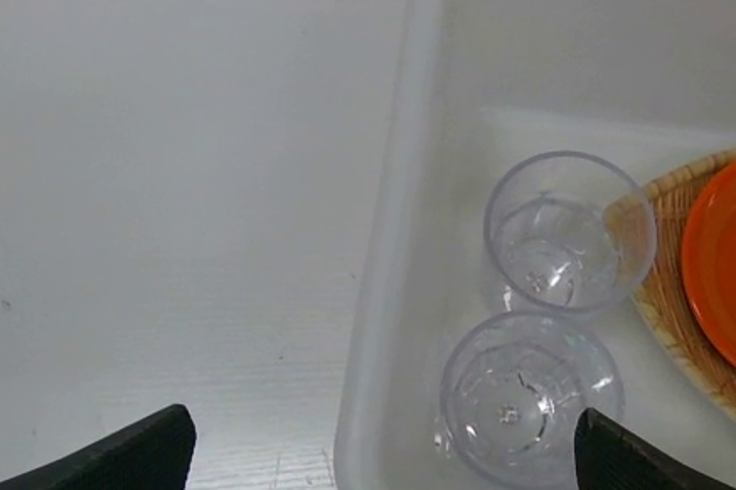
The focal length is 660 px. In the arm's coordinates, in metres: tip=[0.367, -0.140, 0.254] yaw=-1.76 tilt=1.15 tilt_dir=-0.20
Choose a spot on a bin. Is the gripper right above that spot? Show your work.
Bin: pixel (448, 36)
Spot straight below the gripper: (384, 465)
Error right in the image ≈ 0.027 m
Error up in the image ≈ 0.213 m
Image right, in the arm's axes = (cos(yaw), sin(yaw)) = (cos(-1.76), sin(-1.76)) = (-0.188, -0.982)
Image up, in the arm's axes = (-sin(yaw), cos(yaw)) = (0.982, -0.188)
Move = error right × image right + error up × image up = 0.027 × (-0.188, -0.982) + 0.213 × (0.982, -0.188) = (0.204, -0.067) m
Goal = tip + move = (0.367, -0.140) + (0.204, -0.067) = (0.571, -0.207) m
Distance to move = √(0.204² + (-0.067)²) = 0.215 m
Lined up (within 0.02 m)? 0.215 ≥ 0.02, so no
